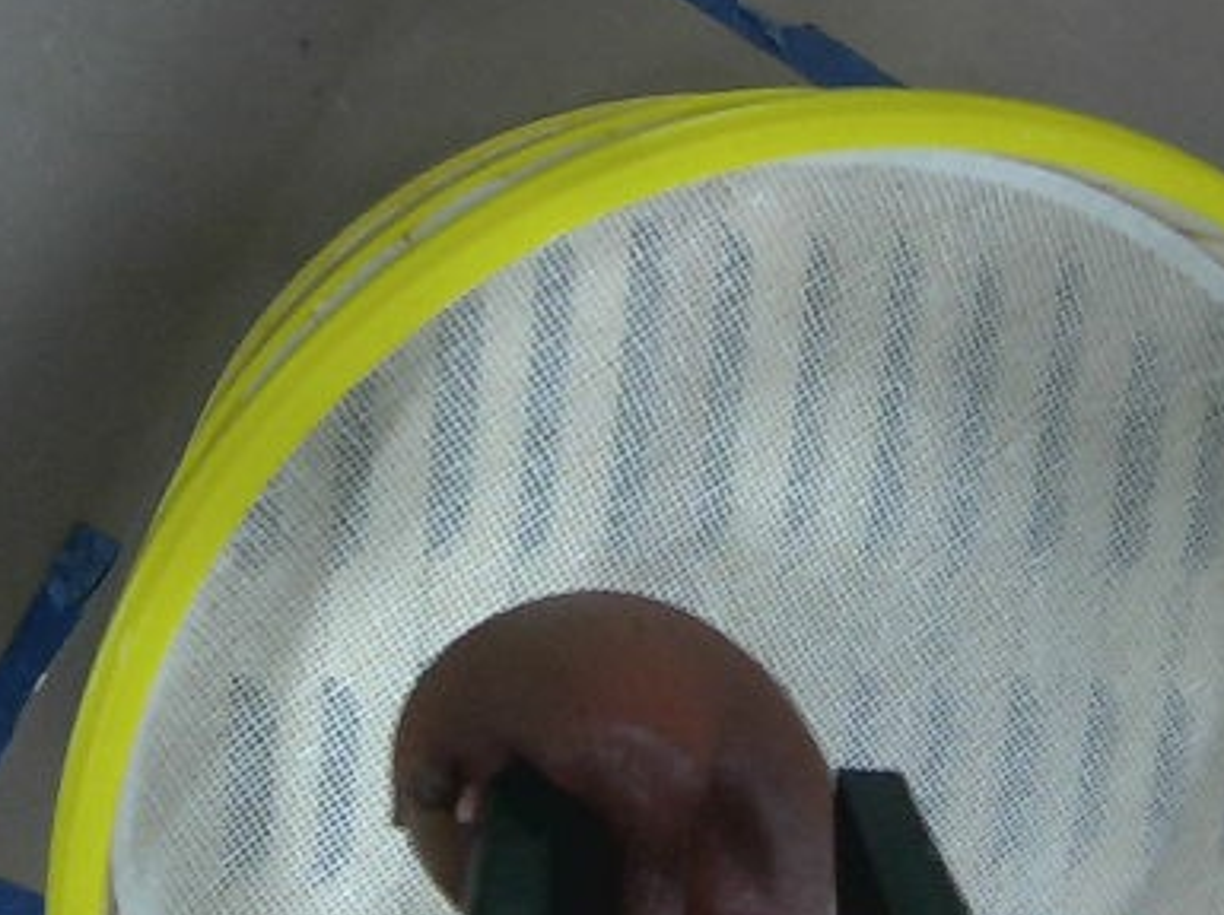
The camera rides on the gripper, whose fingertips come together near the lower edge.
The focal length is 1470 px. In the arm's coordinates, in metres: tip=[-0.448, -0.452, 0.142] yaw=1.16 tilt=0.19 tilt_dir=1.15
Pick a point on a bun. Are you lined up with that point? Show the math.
Bun: at (605, 725)
Going straight down, the gripper lands at: (695, 874)
Offset right in the picture: about -0.010 m
Offset up in the picture: about 0.018 m
Picture right, in the arm's axes = (cos(yaw), sin(yaw)) = (cos(1.16), sin(1.16)) = (0.399, 0.917)
Picture up, in the arm's axes = (-sin(yaw), cos(yaw)) = (-0.917, 0.399)
Move = offset right * picture right + offset up * picture up = -0.010 * (0.399, 0.917) + 0.018 * (-0.917, 0.399) = (-0.020, -0.002) m
New position = tip + move = (-0.448, -0.452) + (-0.020, -0.002) = (-0.468, -0.454) m
Length of the move = sqrt((-0.020)^2 + (-0.002)^2) = 0.02010 m
Lined up (within 0.02 m)? 0.02010 >= 0.02, so no
